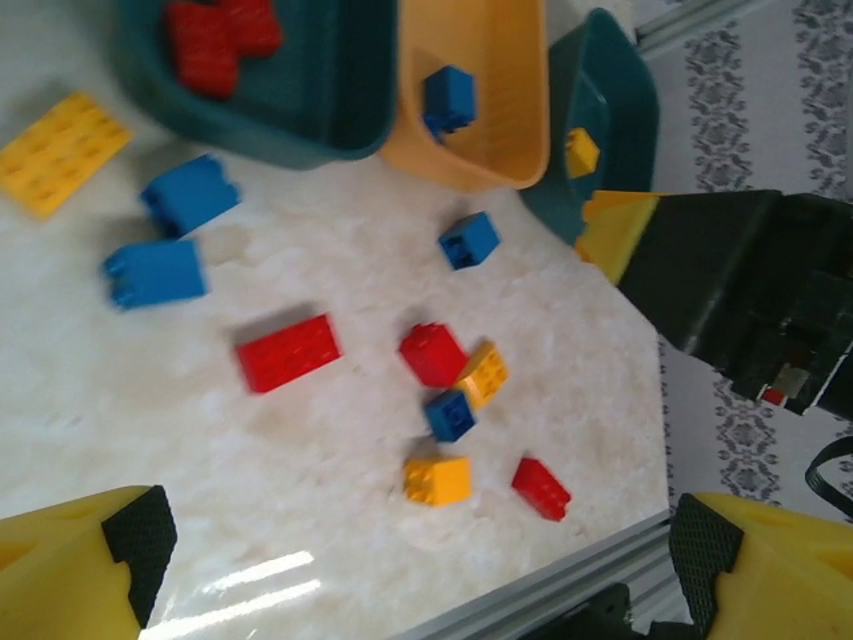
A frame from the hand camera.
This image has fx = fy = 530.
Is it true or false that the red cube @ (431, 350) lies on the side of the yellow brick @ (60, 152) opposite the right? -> false
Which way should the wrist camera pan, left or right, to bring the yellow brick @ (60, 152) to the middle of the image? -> left
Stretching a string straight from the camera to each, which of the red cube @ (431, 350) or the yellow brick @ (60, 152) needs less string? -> the yellow brick
